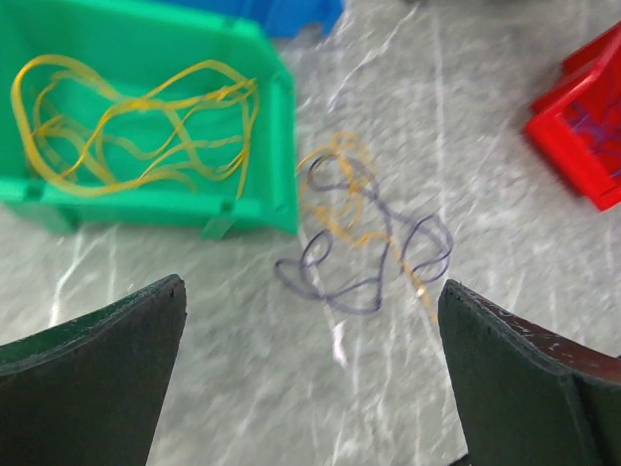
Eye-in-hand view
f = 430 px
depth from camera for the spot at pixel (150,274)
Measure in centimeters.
28.7 centimeters
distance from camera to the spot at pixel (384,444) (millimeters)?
315 millimeters
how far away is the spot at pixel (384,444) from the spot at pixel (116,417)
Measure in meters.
0.262 meters
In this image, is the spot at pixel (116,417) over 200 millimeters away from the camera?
no
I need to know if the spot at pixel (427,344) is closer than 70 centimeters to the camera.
yes
